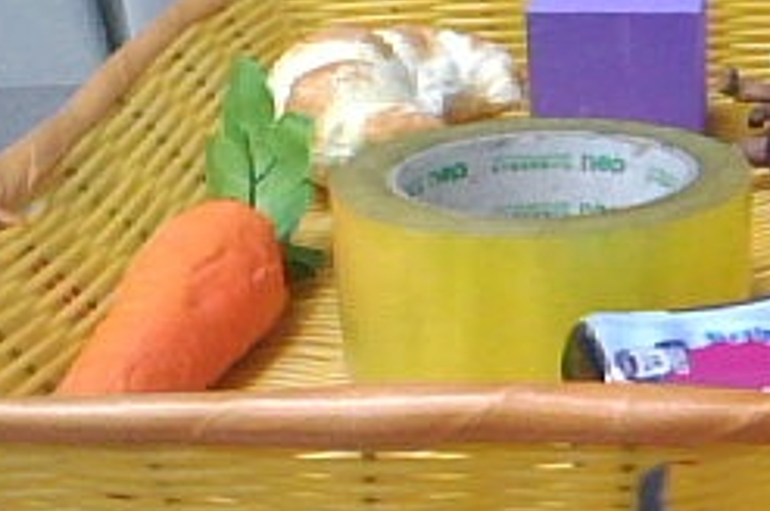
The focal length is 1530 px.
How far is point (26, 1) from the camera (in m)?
0.777
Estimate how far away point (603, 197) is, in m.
0.439
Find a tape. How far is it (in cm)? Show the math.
Position in the image: (484, 235)
Edge pixels: (334, 256), (748, 240)
Size in pixels = sqrt((748 - 334)^2 + (256 - 240)^2) = 414 px
Physical size: about 10.3 cm
Depth = focal length * physical size / size in pixels = 1530 * 10.3 / 414 = 38.1 cm
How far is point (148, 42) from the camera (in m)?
0.521
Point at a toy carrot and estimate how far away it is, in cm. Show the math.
Position in the image: (201, 291)
Edge pixels: (160, 227), (288, 297)
Size in pixels = sqrt((288 - 160)^2 + (297 - 227)^2) = 146 px
Physical size: about 3.9 cm
Depth = focal length * physical size / size in pixels = 1530 * 3.9 / 146 = 40.9 cm
